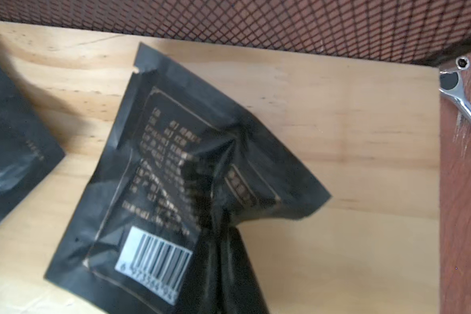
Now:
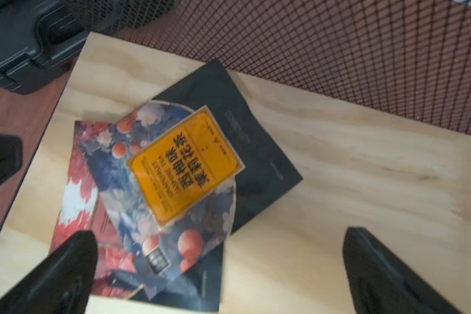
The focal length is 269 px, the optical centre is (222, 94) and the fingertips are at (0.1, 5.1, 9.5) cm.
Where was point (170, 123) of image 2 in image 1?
out of view
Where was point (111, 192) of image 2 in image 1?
out of view
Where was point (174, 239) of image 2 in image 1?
out of view
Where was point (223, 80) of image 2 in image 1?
out of view
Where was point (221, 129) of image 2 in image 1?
out of view
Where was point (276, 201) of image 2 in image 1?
[35, 189]
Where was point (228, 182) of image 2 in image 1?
out of view
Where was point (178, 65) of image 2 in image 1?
out of view
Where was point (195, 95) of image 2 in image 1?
out of view
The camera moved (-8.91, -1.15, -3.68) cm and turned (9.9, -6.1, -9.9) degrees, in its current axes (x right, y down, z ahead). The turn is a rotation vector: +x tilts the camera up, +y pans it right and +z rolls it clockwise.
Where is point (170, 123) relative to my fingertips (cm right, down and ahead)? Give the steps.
Match in image 1: out of view, so can't triangulate
Depth ≈ 14.7 cm
Right of the camera = (x - centre x) * depth / focal length = (170 - 222) * 14.7 / 269 = -2.8 cm
Down from the camera = (y - centre y) * depth / focal length = (123 - 94) * 14.7 / 269 = 1.6 cm
From the fingertips = (right, down, depth) - fingertips = (-2.8, 1.6, 14.7) - (0.1, 5.1, 9.5) = (-2.9, -3.5, 5.2) cm
Between the fingers? no
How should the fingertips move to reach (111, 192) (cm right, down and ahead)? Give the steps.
Match in image 1: out of view, so can't triangulate
Depth ≈ 13.9 cm
Right of the camera ≈ -5.7 cm
Down from the camera ≈ 4.7 cm
From the fingertips = (right, down, depth) - fingertips = (-5.7, 4.7, 13.9) - (0.1, 5.1, 9.5) = (-5.8, -0.4, 4.4) cm
Between the fingers? no
